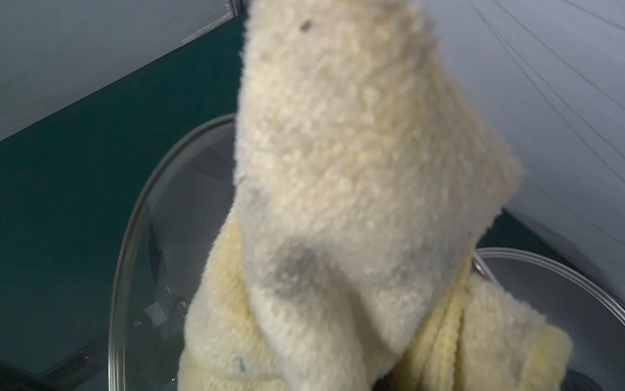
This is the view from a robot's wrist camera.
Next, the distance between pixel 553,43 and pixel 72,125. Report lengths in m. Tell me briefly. The estimated distance from pixel 72,125 to pixel 553,43 is 0.704 m.
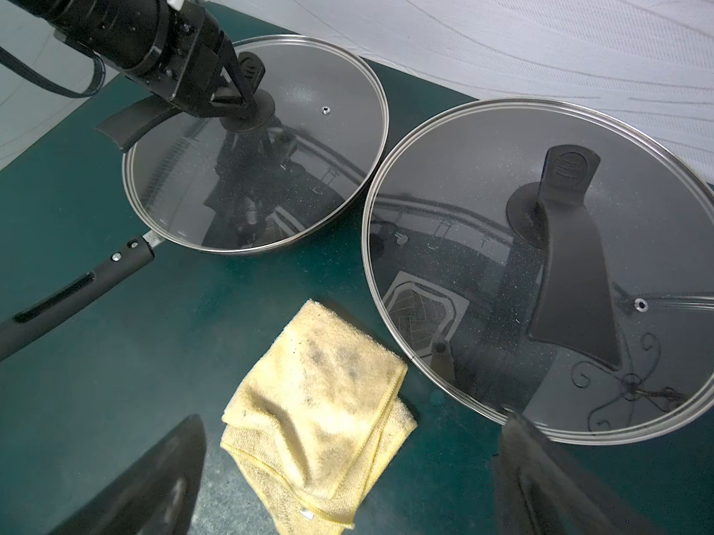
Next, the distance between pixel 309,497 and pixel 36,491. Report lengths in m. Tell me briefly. The estimated distance from pixel 36,491 to pixel 309,497 is 0.285 m.
